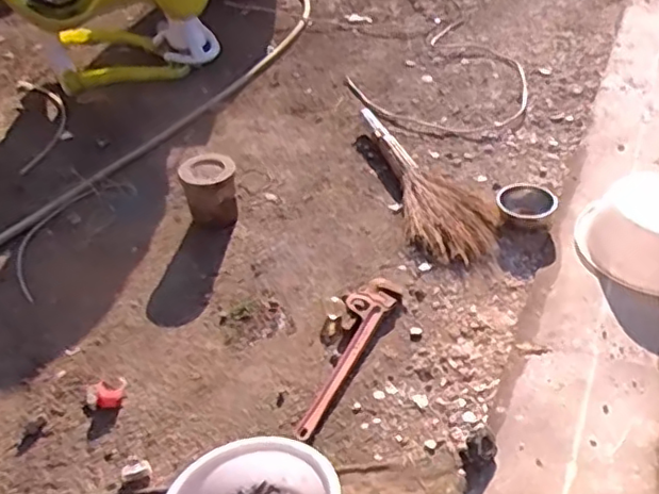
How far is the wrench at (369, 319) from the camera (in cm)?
126.2
